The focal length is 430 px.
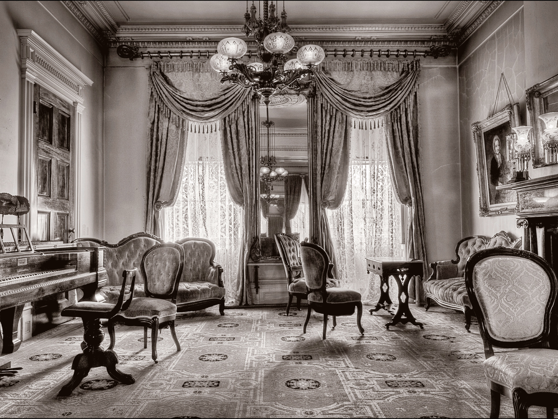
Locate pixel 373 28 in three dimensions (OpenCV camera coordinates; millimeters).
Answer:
(1348, -2580, 6201)

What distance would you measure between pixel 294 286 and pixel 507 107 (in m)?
3.22

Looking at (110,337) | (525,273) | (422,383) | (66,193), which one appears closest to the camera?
(525,273)

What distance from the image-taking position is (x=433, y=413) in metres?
2.45

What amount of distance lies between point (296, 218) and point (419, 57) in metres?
3.02

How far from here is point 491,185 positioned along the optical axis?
18.0 feet

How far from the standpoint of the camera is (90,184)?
19.3ft

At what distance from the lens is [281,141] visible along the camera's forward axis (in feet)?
21.8

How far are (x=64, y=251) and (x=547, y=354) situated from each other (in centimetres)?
336

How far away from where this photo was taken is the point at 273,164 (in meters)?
6.65

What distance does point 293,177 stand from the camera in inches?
258

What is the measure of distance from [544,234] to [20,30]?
17.1 ft

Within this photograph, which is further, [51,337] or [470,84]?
[470,84]

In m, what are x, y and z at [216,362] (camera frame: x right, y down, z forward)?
(-0.50, 1.22, 3.46)

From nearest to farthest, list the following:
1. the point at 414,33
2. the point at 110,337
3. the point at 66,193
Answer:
the point at 110,337
the point at 66,193
the point at 414,33

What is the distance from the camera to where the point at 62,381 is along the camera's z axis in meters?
3.02

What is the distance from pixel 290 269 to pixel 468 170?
2.95m

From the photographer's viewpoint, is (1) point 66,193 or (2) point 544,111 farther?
(1) point 66,193

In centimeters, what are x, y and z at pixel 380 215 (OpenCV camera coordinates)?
(148, 9, 635)

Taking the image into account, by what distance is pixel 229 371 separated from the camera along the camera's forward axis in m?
3.25

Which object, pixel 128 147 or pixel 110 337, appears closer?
pixel 110 337

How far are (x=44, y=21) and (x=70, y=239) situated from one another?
246 centimetres

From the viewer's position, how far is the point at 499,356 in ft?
7.23
